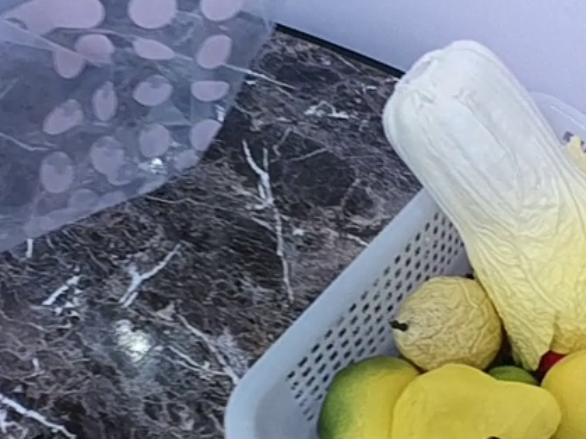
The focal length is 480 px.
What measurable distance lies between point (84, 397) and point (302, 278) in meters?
0.194

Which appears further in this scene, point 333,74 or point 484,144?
point 333,74

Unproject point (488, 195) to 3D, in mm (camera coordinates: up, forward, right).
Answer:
(13, 234, 101)

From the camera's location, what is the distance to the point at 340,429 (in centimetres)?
25.4

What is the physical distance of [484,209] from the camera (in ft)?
0.789

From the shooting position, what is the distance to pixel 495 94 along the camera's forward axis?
0.701 ft

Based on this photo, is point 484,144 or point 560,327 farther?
point 560,327

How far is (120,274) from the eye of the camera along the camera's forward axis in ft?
1.238

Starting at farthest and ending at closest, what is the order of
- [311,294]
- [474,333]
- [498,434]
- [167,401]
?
1. [311,294]
2. [167,401]
3. [474,333]
4. [498,434]

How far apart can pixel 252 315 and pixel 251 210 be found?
0.096 meters

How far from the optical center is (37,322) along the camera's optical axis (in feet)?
1.158

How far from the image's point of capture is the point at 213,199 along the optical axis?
41.7cm

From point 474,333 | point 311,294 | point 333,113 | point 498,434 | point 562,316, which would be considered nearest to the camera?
point 498,434

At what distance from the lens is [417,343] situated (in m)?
0.267

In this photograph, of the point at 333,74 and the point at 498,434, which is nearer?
the point at 498,434

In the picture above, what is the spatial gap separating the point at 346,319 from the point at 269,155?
224 mm

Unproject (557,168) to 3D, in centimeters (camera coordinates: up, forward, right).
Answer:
(2.7, 22.4, 13.8)

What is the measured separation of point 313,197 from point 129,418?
23.6cm

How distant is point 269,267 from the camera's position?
14.99 inches

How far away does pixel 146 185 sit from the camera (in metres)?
0.412

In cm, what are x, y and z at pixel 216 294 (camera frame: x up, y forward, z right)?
(-5.8, 36.8, -6.0)

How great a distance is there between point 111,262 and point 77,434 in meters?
0.147

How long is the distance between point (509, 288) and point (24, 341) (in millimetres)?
362
